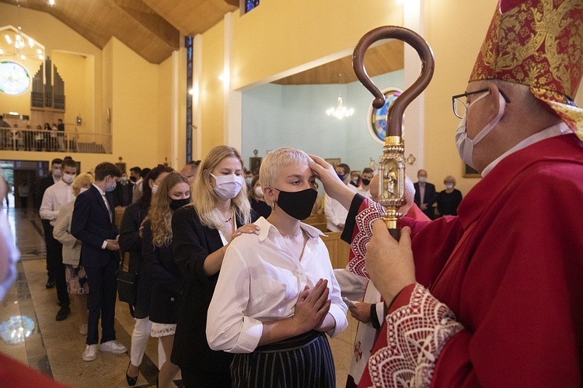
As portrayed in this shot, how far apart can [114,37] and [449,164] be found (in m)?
16.9

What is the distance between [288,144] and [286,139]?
0.32 metres

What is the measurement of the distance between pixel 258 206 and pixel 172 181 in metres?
1.67

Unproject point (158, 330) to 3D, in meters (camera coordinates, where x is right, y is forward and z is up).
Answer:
(-0.92, 2.98, -0.95)

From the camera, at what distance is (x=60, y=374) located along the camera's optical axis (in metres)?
3.71

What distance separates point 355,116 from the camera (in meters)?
15.7

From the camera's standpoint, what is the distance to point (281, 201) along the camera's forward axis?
70.4 inches

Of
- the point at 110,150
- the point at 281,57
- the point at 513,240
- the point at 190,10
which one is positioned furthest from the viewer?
the point at 110,150

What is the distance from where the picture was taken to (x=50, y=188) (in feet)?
19.5

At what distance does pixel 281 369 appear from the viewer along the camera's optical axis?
1.68 meters

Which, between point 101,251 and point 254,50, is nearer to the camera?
point 101,251

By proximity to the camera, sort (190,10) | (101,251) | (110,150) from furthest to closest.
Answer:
1. (110,150)
2. (190,10)
3. (101,251)

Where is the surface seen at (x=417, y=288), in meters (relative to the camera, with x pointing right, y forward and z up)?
(0.28, 0.97, -0.21)

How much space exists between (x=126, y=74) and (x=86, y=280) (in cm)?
1687

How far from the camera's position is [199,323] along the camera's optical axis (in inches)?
88.4

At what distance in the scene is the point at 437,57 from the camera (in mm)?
7543

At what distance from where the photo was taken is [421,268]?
1269 mm

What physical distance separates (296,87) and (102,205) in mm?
12521

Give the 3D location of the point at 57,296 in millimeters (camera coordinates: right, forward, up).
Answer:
(-3266, 5973, -1424)

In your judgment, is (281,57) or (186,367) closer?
(186,367)

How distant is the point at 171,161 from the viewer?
18219 mm

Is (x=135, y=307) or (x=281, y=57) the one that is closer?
(x=135, y=307)

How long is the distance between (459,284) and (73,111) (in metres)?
24.9
